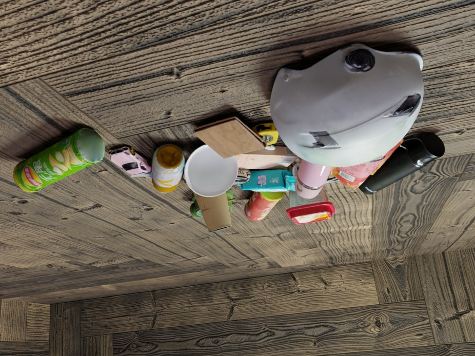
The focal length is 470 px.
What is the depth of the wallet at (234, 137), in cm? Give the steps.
Edges: (194, 130), (265, 146)
True size across the view ≈ 14.1 cm
Apparent size = √((265 - 194)² + (146 - 130)²) = 73 px
Depth = focal length · true size / apparent size = 470 · 14.1 / 73 = 90.8 cm
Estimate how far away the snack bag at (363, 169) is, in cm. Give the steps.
Edges: (332, 171), (402, 142)
True size across the view ≈ 17.5 cm
Apparent size = √((402 - 332)² + (171 - 142)²) = 76 px
Depth = focal length · true size / apparent size = 470 · 17.5 / 76 = 108.2 cm
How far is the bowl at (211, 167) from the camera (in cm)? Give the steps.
Edges: (184, 170), (238, 170)
True size across the view ≈ 11.8 cm
Apparent size = 238 - 184 = 54 px
Depth = focal length · true size / apparent size = 470 · 11.8 / 54 = 102.7 cm
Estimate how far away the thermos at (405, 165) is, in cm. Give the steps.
Edges: (359, 187), (440, 138)
True size across the view ≈ 23.2 cm
Apparent size = √((440 - 359)² + (187 - 138)²) = 95 px
Depth = focal length · true size / apparent size = 470 · 23.2 / 95 = 114.8 cm
